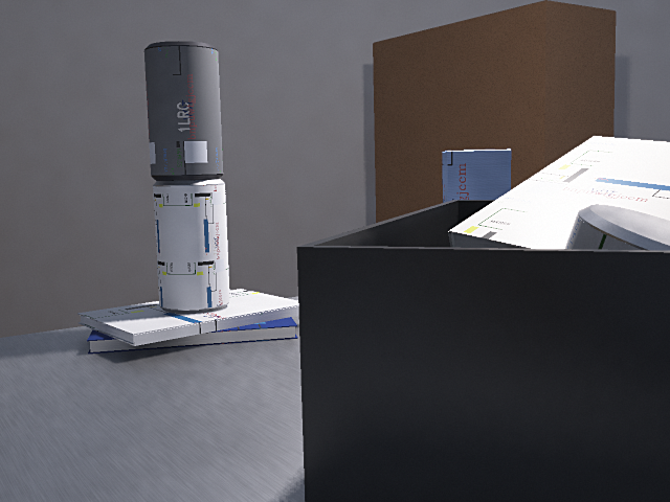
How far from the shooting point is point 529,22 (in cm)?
222.1

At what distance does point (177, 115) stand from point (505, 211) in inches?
12.47

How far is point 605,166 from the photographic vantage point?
0.522 metres

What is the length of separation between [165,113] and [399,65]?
220.3 centimetres

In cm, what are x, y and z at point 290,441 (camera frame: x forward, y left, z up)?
(42.2, 2.5, -10.8)

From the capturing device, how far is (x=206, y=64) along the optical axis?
66.5 centimetres

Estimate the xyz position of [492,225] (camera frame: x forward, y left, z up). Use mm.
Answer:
(476, -101, 16)

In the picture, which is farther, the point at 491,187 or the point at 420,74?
the point at 420,74

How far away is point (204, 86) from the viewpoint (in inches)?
26.17

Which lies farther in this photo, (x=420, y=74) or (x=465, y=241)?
(x=420, y=74)

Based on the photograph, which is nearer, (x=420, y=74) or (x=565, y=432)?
(x=565, y=432)

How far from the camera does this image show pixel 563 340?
29.7cm

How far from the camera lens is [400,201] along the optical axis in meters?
2.816

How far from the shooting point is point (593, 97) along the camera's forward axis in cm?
231.4

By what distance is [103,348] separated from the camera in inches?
25.14

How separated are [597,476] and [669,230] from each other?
12.3 centimetres

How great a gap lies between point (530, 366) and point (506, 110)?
2134 mm
